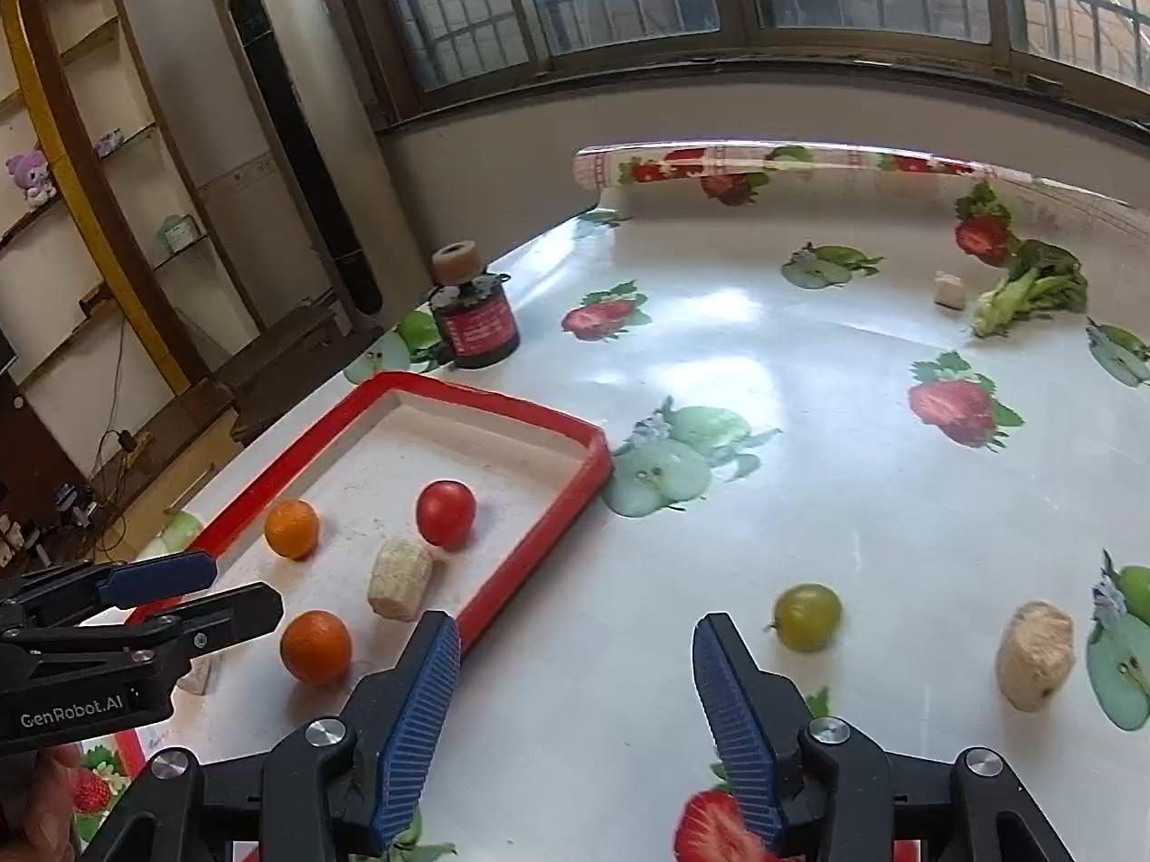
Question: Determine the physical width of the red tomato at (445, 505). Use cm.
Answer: 3.0 centimeters, roughly.

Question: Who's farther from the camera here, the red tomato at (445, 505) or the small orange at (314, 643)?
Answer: The red tomato sits farther back.

